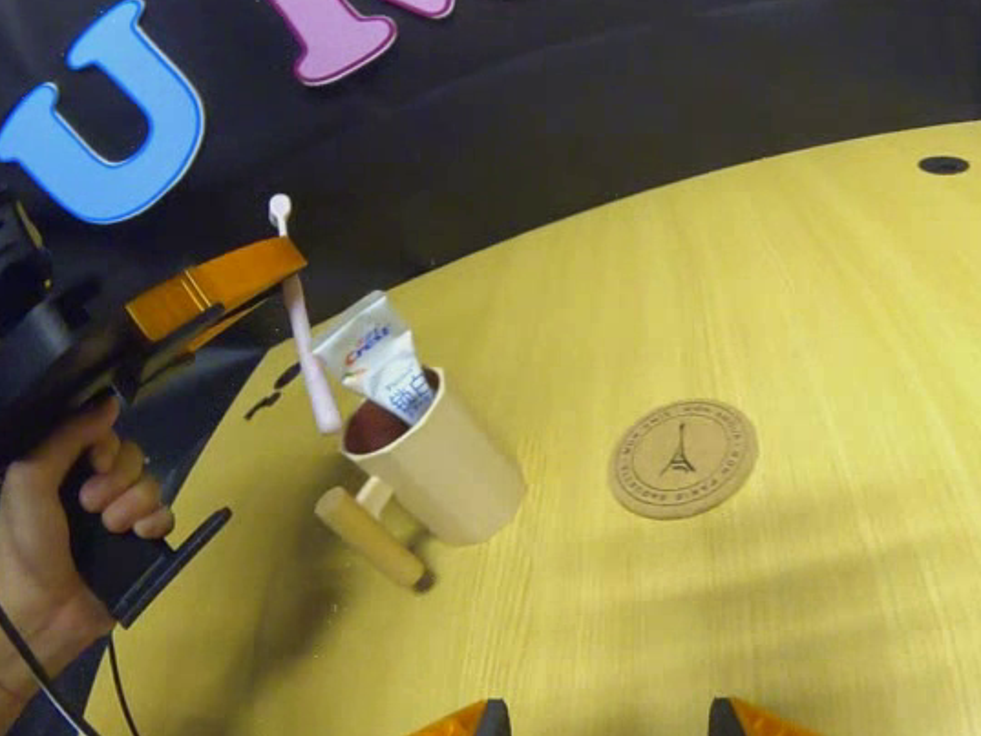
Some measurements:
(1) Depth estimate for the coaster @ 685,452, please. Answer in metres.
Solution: About 0.348 metres.
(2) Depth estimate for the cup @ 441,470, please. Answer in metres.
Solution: About 0.325 metres.
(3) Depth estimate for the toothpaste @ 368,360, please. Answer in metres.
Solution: About 0.296 metres.
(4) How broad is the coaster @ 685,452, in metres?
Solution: About 0.088 metres.
